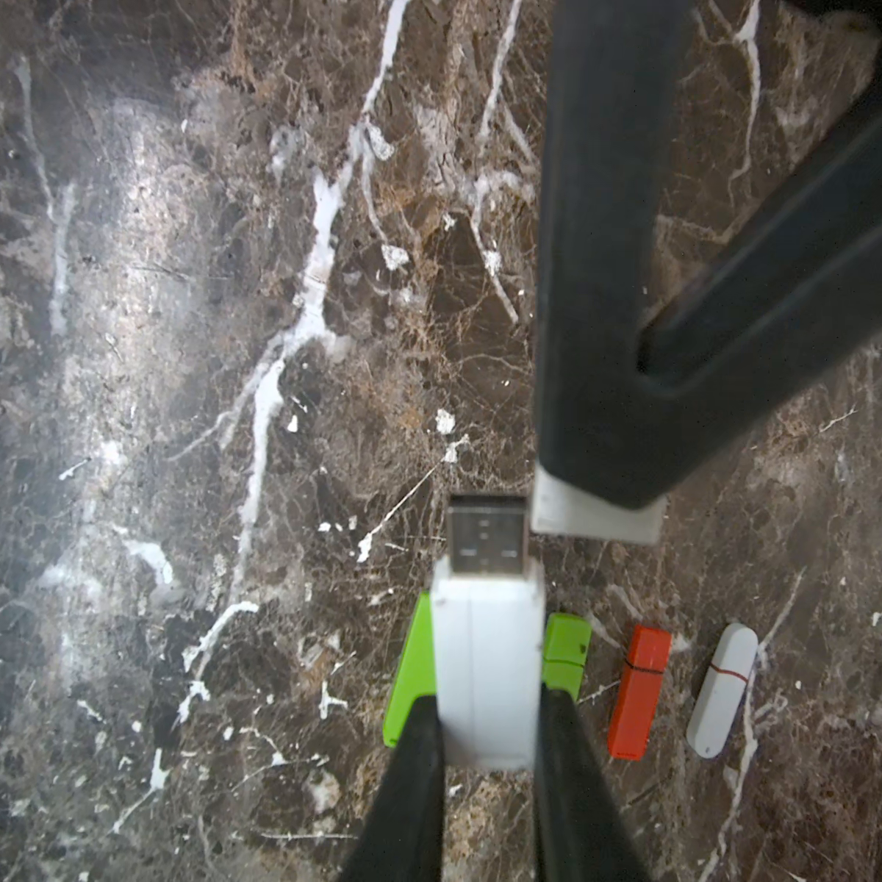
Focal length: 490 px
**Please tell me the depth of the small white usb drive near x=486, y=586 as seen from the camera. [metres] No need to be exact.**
The depth is 0.08 m.

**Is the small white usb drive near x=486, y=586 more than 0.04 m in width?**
Nope

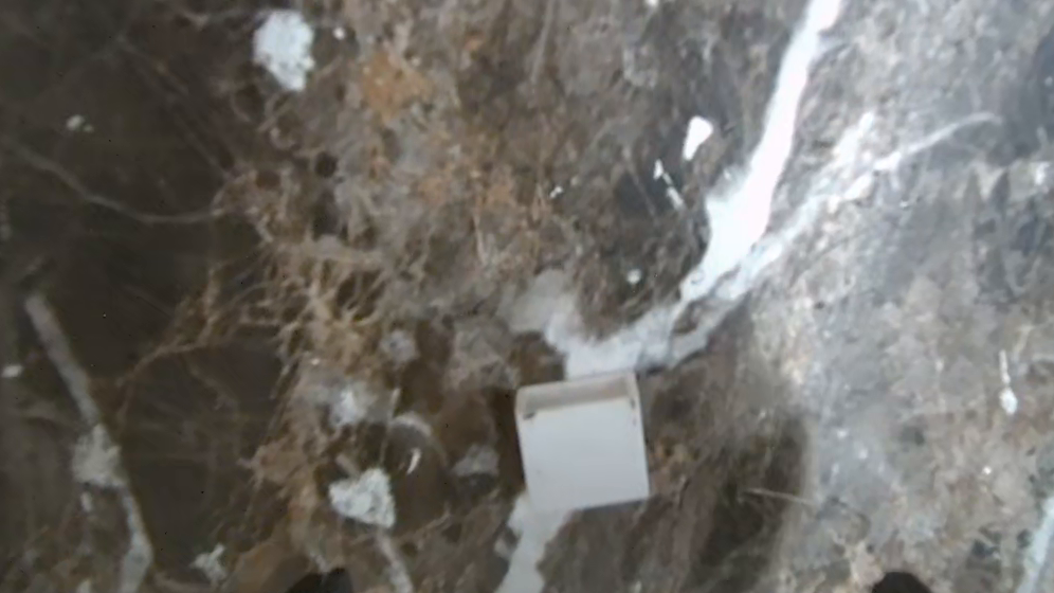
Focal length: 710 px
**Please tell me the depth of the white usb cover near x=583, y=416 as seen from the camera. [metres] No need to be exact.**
The depth is 0.11 m.

